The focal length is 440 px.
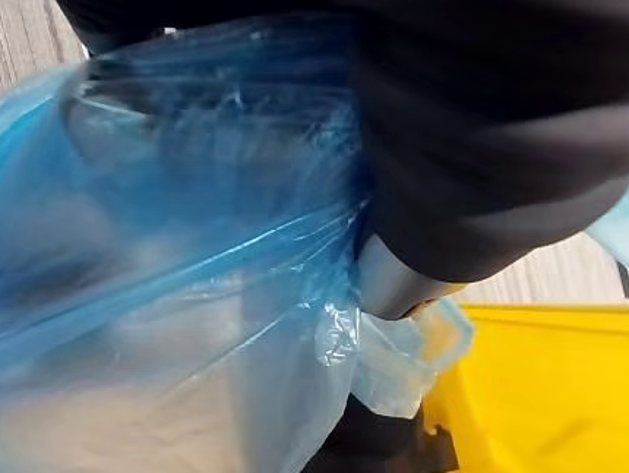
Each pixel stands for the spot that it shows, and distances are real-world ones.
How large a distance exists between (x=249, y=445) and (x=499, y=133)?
102 millimetres

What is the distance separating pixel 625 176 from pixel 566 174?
18mm

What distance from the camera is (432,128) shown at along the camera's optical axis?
0.206 ft

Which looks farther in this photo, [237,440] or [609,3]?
[237,440]

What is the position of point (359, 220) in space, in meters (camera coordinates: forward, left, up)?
(0.097, -0.010, 0.004)

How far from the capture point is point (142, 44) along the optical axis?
103mm

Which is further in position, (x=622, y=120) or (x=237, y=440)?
(x=237, y=440)

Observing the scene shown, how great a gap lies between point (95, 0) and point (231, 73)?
1.54 inches

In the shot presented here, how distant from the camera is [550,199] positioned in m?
0.066

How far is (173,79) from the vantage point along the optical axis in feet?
0.334

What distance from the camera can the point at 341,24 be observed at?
0.089 meters

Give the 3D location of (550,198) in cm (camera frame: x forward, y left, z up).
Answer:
(6.6, -3.6, 0.6)

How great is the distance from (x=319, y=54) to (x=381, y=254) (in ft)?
0.143

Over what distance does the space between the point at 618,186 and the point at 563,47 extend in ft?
0.119

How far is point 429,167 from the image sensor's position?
0.223 feet

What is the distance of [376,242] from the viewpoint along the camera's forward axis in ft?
0.303

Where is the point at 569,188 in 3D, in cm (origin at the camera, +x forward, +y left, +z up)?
(6.3, -3.7, 0.7)

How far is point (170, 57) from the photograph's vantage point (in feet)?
0.329

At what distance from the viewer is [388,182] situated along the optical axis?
0.254 ft

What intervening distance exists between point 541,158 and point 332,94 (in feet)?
0.161

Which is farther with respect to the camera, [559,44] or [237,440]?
[237,440]
